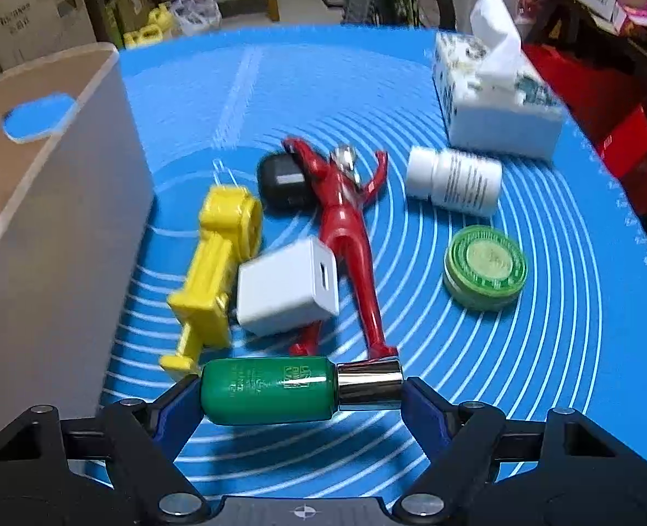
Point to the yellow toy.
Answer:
(214, 273)

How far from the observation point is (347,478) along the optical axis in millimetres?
168

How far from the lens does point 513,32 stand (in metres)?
0.255

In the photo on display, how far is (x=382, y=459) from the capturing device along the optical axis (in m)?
0.173

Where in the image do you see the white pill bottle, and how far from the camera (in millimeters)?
[453, 180], 242 millimeters

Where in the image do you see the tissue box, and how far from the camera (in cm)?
(494,97), 27.3 cm

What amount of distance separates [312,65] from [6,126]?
1.324 ft

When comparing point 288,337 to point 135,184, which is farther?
point 135,184

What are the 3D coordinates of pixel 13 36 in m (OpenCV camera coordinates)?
(-0.681, -0.530, 0.619)

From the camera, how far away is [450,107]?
301 mm

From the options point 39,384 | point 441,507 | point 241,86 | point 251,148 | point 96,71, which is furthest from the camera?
point 241,86

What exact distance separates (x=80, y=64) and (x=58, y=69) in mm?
21

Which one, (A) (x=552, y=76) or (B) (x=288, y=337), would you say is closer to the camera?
(B) (x=288, y=337)

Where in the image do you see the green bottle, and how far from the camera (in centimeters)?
[269,389], 13.1 centimeters

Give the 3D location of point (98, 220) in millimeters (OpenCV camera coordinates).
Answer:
(-112, -23, 184)

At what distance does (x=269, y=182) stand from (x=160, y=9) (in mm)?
1608

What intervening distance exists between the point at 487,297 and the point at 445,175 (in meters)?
0.081

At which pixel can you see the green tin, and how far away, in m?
(486,268), 0.216 m

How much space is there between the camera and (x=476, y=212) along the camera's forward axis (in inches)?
9.92

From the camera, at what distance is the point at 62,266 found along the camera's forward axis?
0.149 m

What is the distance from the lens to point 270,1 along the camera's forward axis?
1.624 metres

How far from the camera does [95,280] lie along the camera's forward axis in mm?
181

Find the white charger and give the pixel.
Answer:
(288, 287)
